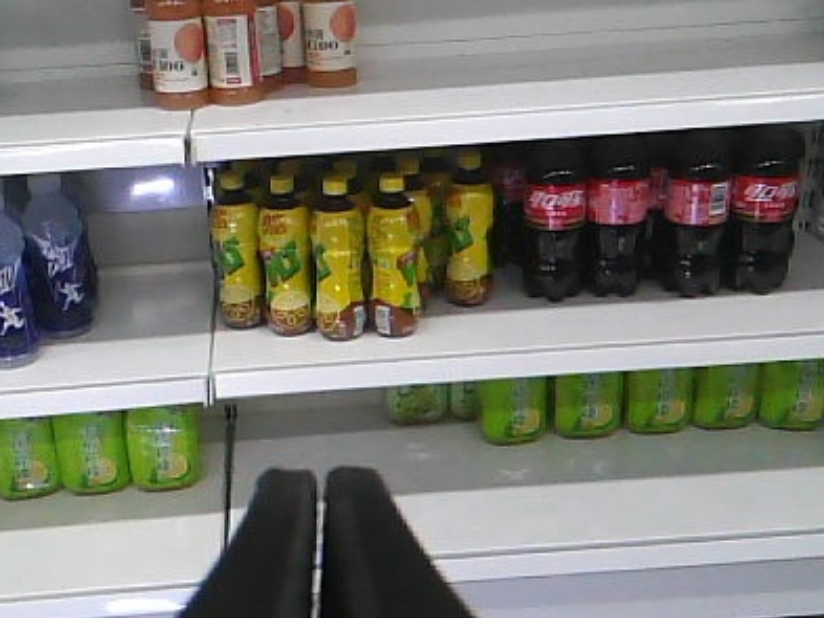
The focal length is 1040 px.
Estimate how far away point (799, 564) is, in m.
1.331
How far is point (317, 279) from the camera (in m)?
1.290
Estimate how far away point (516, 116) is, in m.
1.138
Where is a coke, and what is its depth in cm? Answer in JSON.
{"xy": [558, 181], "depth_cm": 131.7}
